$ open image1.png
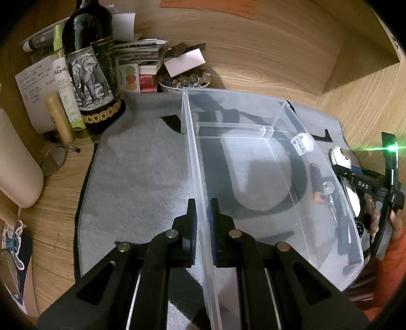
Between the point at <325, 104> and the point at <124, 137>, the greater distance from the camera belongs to the point at <325, 104>.
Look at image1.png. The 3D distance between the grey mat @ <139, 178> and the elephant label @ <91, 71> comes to 0.147 m.
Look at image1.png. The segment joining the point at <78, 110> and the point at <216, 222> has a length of 0.258 m.
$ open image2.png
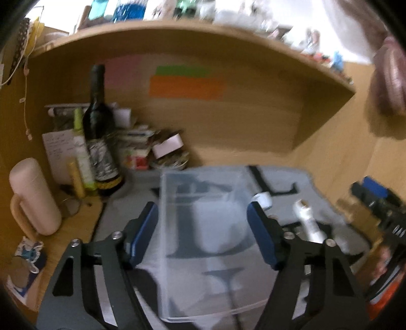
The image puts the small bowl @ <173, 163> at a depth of 0.391 m.
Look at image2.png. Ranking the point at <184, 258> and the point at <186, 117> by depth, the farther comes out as the point at <186, 117>.
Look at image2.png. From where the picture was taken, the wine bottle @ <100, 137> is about 0.232 m away.
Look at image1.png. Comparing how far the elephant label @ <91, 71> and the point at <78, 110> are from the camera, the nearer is the elephant label @ <91, 71>.
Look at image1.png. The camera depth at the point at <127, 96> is 0.227 m.
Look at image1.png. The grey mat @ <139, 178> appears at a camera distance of 0.180 m.
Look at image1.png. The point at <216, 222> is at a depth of 0.087 m.
